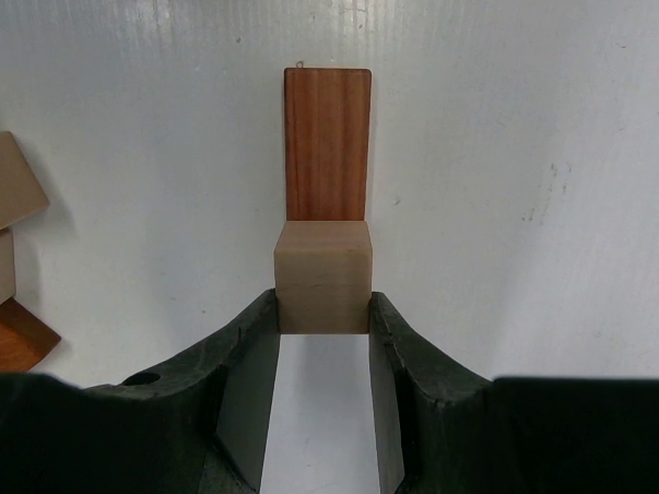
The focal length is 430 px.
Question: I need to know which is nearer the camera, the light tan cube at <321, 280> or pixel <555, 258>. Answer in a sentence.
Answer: The light tan cube at <321, 280> and pixel <555, 258> differ in depth, and the closer of them is the light tan cube at <321, 280>.

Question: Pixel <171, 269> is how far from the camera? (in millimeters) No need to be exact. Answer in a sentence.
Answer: Pixel <171, 269> has a depth from the camera of 182mm.

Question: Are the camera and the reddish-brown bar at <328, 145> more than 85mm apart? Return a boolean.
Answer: True

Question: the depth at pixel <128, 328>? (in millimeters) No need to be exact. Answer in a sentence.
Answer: Judging by eye, pixel <128, 328> is 192mm from the camera.

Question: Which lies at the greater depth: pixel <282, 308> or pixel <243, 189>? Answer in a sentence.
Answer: Between pixel <282, 308> and pixel <243, 189>, the object deeper in the scene is pixel <243, 189>.

